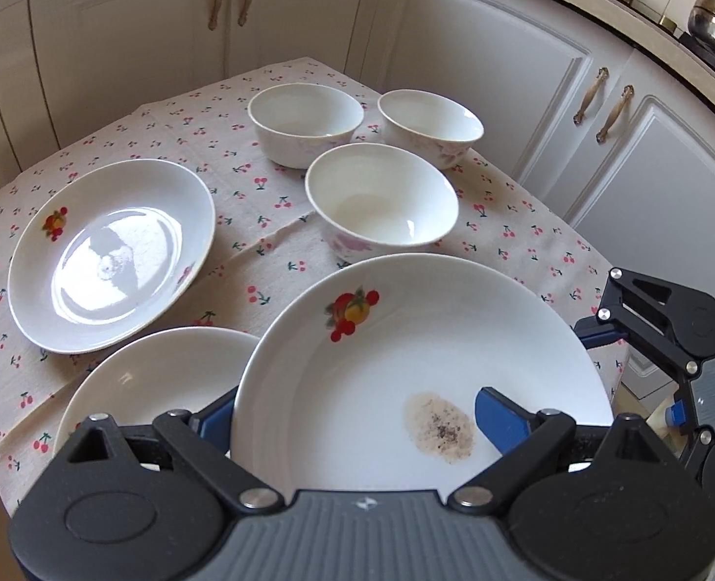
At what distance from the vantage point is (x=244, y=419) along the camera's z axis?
120mm

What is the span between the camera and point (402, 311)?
17.0 cm

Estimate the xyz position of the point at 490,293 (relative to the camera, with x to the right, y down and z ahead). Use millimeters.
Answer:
(64, 1, 167)

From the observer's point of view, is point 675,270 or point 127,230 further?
point 675,270

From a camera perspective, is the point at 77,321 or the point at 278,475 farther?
the point at 77,321

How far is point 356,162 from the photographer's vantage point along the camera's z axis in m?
0.282

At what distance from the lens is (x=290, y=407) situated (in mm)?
138

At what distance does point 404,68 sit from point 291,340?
879 mm

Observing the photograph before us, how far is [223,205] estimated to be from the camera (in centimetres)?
29.3

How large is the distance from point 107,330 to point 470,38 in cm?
82.3

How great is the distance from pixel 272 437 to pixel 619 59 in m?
0.761

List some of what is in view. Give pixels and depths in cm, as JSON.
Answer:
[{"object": "fruit-patterned plate", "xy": [419, 367], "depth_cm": 16.4}, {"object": "bench", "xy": [253, 220], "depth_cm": 28.7}]

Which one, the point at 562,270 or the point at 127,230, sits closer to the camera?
the point at 127,230

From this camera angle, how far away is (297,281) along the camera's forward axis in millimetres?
261

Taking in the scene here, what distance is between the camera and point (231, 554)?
1.67 inches

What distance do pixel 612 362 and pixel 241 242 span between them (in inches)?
13.27

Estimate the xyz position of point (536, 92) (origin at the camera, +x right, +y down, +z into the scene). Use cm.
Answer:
(36.3, -41.2, 60.5)

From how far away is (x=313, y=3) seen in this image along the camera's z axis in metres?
0.648
